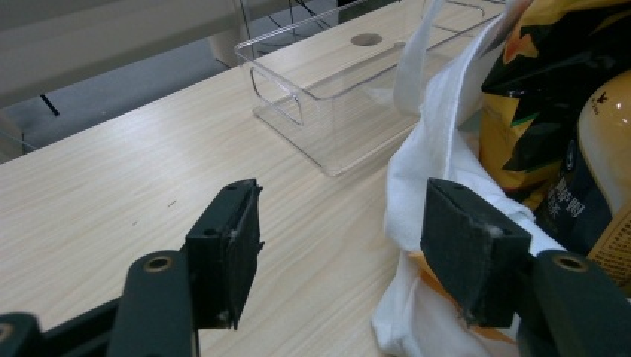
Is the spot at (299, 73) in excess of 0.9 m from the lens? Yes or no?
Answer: no
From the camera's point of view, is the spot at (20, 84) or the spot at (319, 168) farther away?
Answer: Checking the spot at (319, 168) against the spot at (20, 84), the farther from the camera turns out to be the spot at (20, 84).
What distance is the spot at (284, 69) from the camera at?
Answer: The spot at (284, 69) is at a depth of 0.450 m.
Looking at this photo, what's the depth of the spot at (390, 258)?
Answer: Looking through the camera, the spot at (390, 258) is about 0.224 m away.
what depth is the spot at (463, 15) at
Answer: The scene depth at the spot at (463, 15) is 0.520 m.
